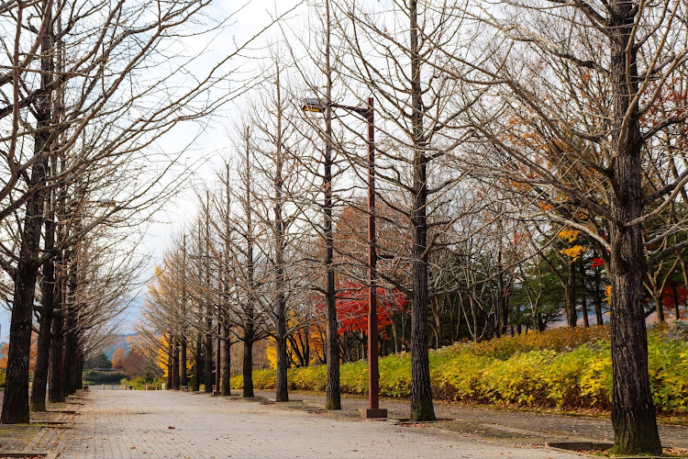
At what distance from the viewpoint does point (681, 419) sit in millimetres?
11453

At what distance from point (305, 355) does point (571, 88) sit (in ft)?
124

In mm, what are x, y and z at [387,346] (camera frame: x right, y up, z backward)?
(3467, -9307, -50031)

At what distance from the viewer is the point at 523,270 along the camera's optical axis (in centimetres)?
3181

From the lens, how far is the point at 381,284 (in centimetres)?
1381

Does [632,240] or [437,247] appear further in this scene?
[437,247]

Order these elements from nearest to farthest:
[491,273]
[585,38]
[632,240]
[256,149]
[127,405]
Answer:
[632,240], [585,38], [256,149], [127,405], [491,273]

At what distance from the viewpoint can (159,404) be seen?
24391mm

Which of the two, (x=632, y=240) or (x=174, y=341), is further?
(x=174, y=341)

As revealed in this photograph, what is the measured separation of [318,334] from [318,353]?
402 centimetres

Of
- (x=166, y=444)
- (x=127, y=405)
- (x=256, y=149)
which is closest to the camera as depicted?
(x=166, y=444)

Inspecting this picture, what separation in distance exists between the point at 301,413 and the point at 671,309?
27606mm

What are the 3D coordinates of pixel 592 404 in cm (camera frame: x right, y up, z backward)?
(550, -387, -1394)

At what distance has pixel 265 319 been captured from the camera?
2645cm

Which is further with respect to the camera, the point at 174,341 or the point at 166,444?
the point at 174,341

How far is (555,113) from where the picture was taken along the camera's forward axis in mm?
6816

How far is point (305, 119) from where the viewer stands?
1182 centimetres

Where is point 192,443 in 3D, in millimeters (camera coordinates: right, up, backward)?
(-2464, -3476, -10203)

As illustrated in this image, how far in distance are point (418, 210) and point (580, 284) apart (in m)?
28.5

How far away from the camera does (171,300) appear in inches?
1486

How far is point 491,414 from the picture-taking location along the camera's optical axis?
575 inches

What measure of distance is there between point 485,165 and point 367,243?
5.26 meters

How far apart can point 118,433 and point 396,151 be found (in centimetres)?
765
